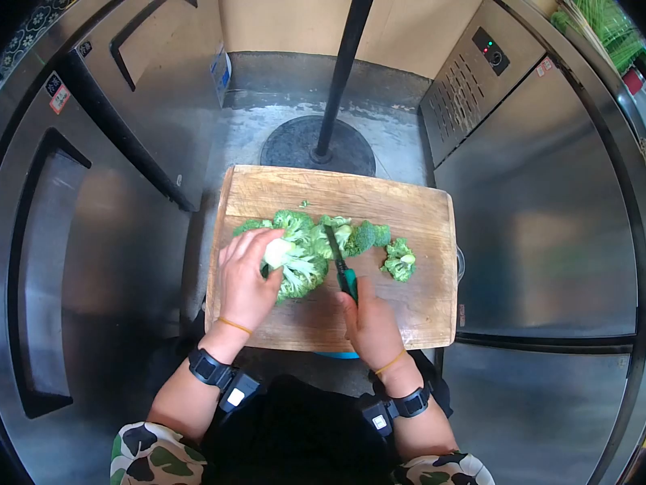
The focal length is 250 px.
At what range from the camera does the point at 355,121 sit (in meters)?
0.967

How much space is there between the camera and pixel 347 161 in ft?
2.773

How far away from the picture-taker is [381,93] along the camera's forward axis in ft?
2.921

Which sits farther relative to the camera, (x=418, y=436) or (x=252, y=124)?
(x=252, y=124)

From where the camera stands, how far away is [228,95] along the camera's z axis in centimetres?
85.7

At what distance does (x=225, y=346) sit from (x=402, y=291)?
32.5 centimetres

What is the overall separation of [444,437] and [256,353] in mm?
624

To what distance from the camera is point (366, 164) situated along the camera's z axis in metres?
0.870

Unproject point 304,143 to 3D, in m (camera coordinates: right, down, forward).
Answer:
(-0.067, -0.354, 0.845)

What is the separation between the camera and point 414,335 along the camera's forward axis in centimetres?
42.9

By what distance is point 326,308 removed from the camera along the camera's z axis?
42.2cm

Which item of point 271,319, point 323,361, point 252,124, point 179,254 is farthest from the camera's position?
point 252,124

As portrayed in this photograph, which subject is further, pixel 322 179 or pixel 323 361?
pixel 323 361

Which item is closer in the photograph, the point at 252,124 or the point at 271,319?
the point at 271,319

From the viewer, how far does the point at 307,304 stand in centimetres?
42.1

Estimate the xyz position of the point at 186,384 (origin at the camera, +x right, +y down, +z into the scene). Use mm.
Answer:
(-161, 165, 224)

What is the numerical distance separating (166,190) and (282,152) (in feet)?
1.577

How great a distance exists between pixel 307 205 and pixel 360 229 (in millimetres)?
115

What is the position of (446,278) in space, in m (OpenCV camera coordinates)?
(0.256, 0.073, 0.466)

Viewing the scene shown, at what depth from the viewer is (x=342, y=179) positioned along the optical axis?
1.569 feet

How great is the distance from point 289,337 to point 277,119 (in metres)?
0.853

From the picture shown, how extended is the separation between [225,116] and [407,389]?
3.530ft

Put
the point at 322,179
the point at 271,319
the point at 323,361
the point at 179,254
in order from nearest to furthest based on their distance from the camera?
the point at 271,319 < the point at 322,179 < the point at 179,254 < the point at 323,361
